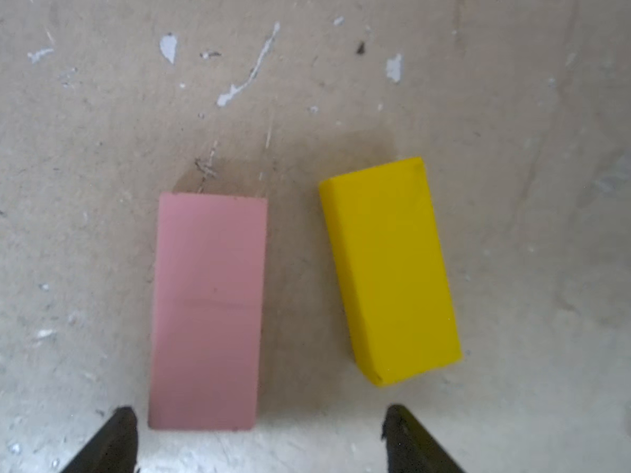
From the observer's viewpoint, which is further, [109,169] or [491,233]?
[491,233]

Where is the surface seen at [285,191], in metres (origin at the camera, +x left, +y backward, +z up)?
(0.010, -0.113, 0.013)

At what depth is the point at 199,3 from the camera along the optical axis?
0.338ft

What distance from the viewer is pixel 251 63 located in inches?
4.26

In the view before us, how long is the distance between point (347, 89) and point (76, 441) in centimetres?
13.2

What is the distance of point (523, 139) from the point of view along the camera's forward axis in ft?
0.438

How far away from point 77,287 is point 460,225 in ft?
0.406

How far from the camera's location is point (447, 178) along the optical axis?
0.417 feet

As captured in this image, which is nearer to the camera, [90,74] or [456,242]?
[90,74]

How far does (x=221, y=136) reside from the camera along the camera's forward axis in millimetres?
107

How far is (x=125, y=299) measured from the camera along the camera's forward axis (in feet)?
0.333

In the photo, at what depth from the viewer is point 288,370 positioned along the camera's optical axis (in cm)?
11.6

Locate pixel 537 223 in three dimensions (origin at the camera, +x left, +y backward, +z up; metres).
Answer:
(-0.074, -0.136, 0.004)

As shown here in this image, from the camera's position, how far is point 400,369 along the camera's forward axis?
11.0 centimetres

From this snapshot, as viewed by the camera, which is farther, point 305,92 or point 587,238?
point 587,238

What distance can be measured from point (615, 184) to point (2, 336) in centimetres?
20.6

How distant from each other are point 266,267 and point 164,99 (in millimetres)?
58

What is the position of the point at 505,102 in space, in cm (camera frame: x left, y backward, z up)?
(-6.3, -13.1, 4.3)

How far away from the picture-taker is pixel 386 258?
107 millimetres

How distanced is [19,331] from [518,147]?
0.168 metres

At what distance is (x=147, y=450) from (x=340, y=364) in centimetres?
6.5
